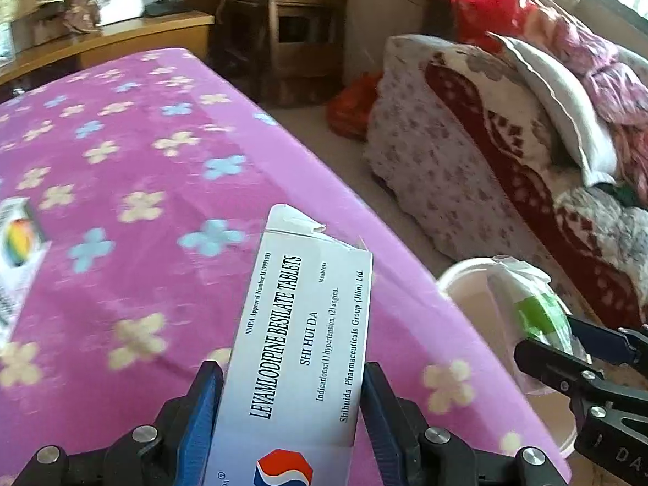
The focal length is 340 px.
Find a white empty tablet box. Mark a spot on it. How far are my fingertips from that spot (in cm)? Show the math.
Where the fingertips would meet: at (289, 378), depth: about 13.1 cm
White empty tablet box: at (301, 366), depth: about 10.9 cm
Ahead = object depth - fingertip depth = 10.9 - 13.1 = -2.2 cm
Right of the fingertips: about 0.4 cm
Down from the fingertips: about -1.0 cm
Total distance = sqrt(ahead^2 + right^2 + down^2) = sqrt((-2.2)^2 + 0.4^2 + (-1.0)^2) = 2.4 cm
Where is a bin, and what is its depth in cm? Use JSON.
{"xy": [466, 278], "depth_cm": 37.9}
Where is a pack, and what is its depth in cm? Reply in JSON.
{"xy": [537, 311], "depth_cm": 14.5}
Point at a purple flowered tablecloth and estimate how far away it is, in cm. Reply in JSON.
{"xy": [130, 162], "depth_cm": 28.6}
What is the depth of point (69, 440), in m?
0.14
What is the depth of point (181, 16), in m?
0.99
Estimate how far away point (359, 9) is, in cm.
107.5
